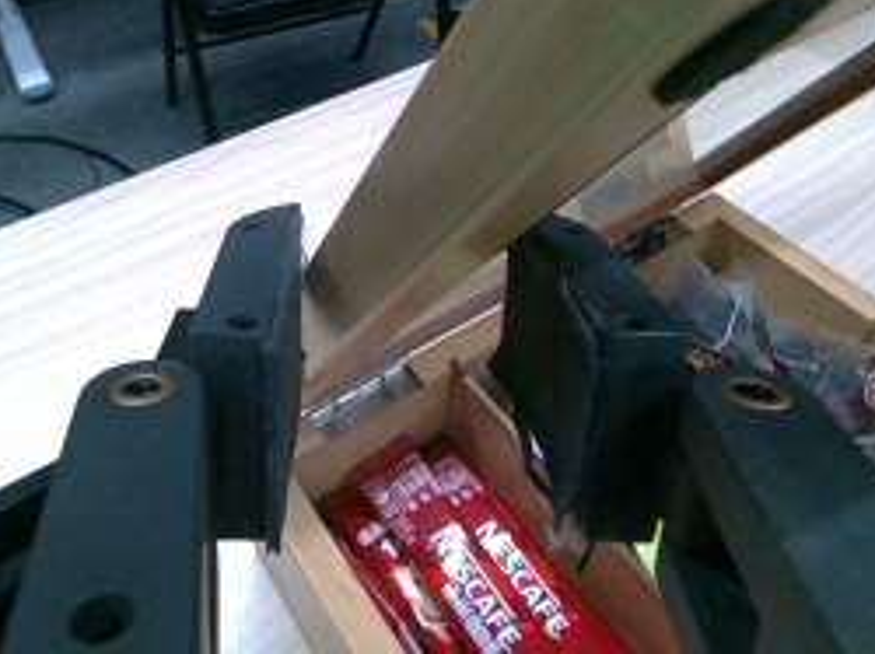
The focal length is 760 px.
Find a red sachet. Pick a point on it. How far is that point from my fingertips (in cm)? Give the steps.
Where the fingertips would meet: at (412, 277), depth ≈ 11.2 cm
Red sachet: at (390, 473), depth ≈ 25.7 cm
Forward = object depth - fingertip depth = 25.7 - 11.2 = 14.5 cm
Right of the fingertips ≈ 0.7 cm
Down from the fingertips ≈ 7.5 cm
Distance = √(forward² + right² + down²) = √(14.5² + 0.7² + 7.5²) = 16.3 cm
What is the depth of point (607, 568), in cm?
22.2
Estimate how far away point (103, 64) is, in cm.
176.5
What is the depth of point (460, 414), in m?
0.266
